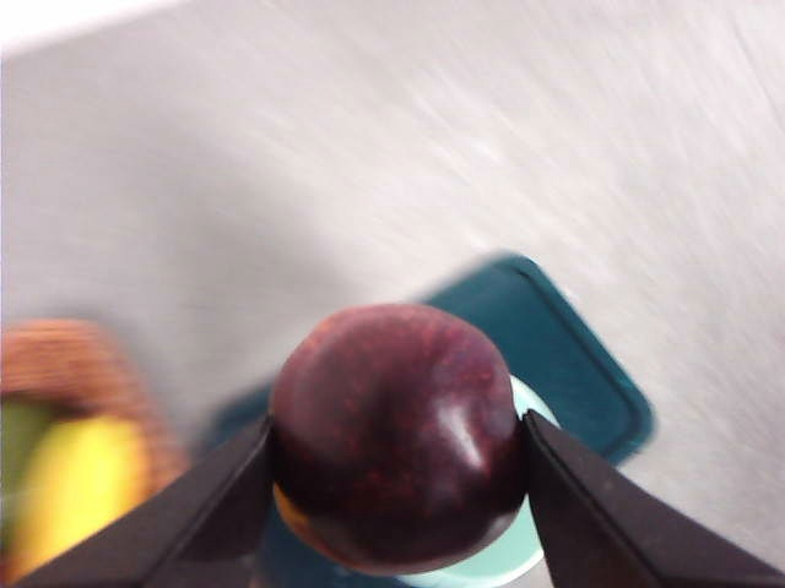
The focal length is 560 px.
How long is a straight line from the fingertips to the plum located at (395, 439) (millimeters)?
approximately 24 mm

